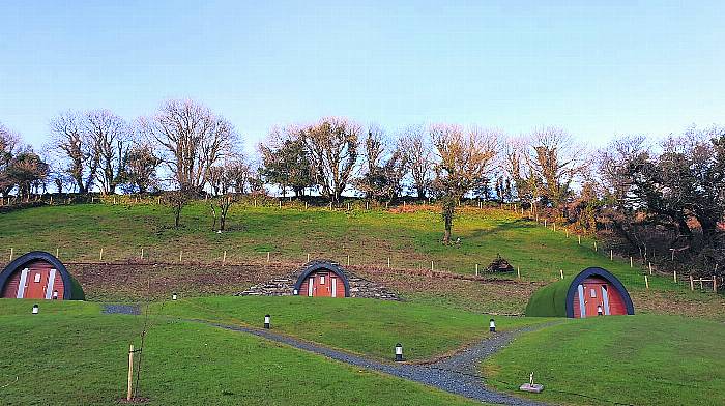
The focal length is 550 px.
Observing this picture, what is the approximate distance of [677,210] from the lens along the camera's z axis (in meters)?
55.2

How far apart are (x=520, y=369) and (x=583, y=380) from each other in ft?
8.43

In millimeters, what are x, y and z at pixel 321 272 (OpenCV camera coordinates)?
(-3080, 5262, 41125)

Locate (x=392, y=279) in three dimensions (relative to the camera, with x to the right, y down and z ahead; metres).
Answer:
(2.68, 6.91, 49.59)

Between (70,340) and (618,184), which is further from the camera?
(618,184)

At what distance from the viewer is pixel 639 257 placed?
61.0m

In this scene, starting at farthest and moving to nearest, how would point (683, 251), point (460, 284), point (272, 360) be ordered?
point (683, 251) → point (460, 284) → point (272, 360)

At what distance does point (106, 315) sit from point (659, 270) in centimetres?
5186

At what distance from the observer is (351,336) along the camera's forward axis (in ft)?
82.4

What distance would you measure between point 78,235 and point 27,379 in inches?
2067

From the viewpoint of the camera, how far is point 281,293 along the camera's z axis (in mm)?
42625

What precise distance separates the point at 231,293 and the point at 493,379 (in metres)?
28.4

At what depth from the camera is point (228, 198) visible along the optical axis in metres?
73.6

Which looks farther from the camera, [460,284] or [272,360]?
[460,284]

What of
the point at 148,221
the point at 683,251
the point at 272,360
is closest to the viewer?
the point at 272,360

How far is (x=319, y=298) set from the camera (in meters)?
35.9

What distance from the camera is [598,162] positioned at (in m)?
64.2

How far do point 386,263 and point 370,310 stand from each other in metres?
23.8

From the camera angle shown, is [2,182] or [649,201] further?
[2,182]

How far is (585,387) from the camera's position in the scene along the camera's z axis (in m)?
17.4

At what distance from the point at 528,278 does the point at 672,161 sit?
1835 cm

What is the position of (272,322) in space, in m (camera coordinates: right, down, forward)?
(-4.65, 6.21, 28.38)

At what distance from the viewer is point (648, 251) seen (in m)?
61.2
